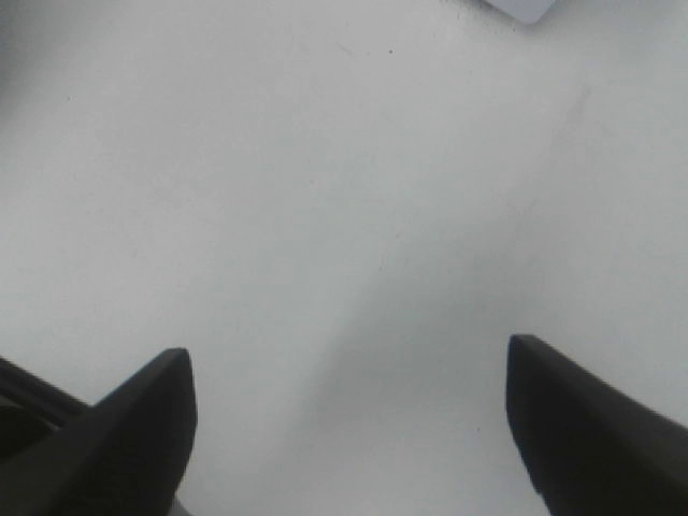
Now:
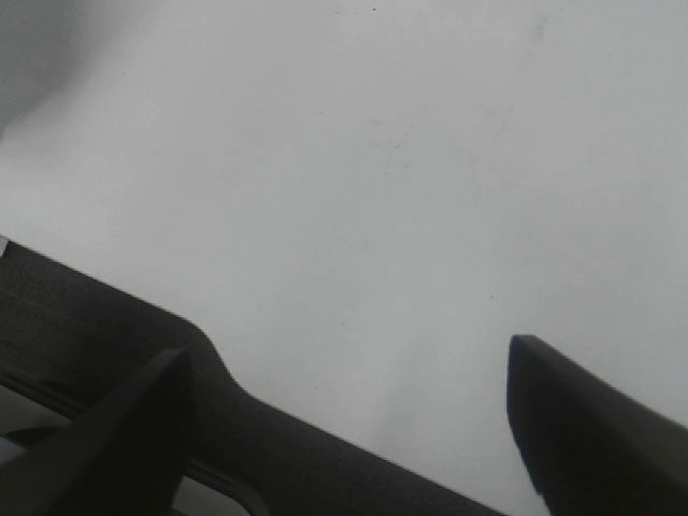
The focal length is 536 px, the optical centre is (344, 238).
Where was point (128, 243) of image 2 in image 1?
[63, 336]
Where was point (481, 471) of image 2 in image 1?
out of view
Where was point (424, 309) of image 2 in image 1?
[399, 451]
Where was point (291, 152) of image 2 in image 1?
[273, 243]
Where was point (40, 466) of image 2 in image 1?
on the gripper
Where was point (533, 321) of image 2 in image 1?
[513, 477]
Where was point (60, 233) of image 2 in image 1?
out of view
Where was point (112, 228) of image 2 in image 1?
[45, 314]
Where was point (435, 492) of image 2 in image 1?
out of view
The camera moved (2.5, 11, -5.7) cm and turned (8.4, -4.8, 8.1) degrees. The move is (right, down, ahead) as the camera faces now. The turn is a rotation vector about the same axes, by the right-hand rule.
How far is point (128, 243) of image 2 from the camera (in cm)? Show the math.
Same point in image 1: (63, 336)
Lens distortion: small
Without the rotation = (63, 336) rotated by (-8.4, 4.8, -8.1) degrees = (129, 451)
Shift in y = 451 − 243 = 208 px
Pixels from centre = 451 − 238 = 213 px
Depth = (focal length × move down − pixels from centre × move ahead) ÷ shift = (536 × 11 − 213 × (-5.7)) ÷ 208 = (5896 − (-1214.1)) ÷ 208 = 7110.1 ÷ 208 = 34.2 cm
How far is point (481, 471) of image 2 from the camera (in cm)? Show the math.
Same point in image 1: out of view, so can't triangulate
Depth by eye ≈ 31.0 cm
